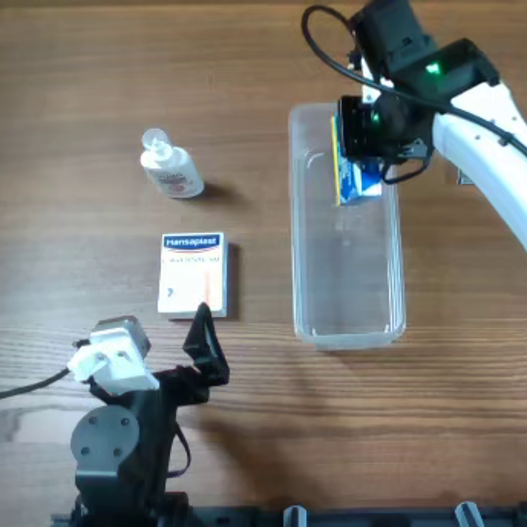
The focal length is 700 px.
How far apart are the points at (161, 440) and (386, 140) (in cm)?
37.2
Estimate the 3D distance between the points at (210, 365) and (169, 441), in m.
0.083
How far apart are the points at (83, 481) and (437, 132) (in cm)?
40.7
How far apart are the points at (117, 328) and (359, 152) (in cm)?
32.3
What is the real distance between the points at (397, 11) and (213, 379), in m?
0.406
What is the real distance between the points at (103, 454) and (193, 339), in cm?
15.7
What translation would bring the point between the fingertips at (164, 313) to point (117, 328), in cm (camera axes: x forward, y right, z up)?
-1.2, -4.8, -1.6
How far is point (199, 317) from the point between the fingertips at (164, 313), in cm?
6.1
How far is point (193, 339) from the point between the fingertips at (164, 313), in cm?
8.8
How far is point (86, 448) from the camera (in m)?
0.578
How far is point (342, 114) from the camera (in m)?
0.743
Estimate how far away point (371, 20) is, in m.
0.641
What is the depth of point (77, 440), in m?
0.582
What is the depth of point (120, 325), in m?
0.765
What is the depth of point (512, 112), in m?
0.558
